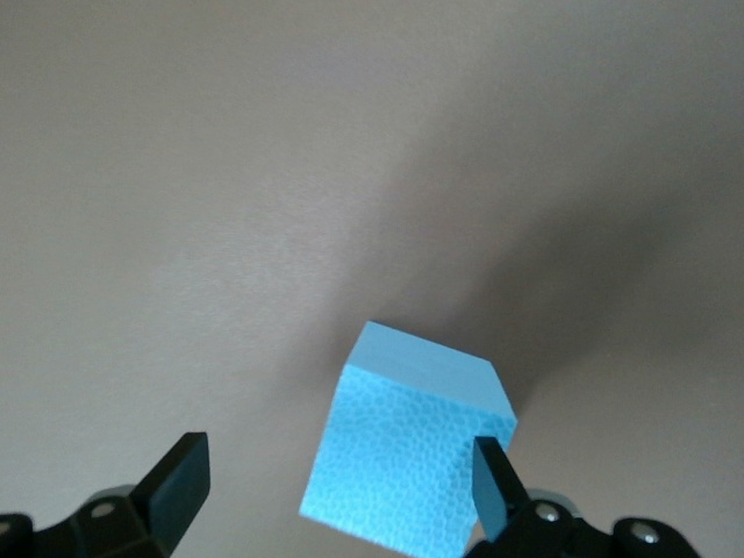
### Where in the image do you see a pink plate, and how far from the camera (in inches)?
no pink plate in this image

